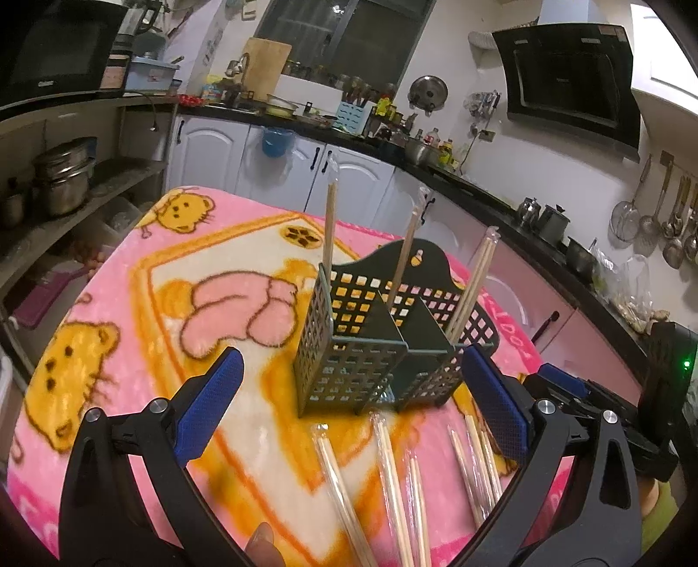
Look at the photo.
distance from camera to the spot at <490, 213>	73 centimeters.
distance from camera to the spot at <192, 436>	6 centimeters.
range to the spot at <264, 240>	47 centimeters.
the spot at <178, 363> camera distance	21 centimeters.
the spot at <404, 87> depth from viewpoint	159 centimeters.
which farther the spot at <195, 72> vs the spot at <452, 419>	The spot at <195, 72>.
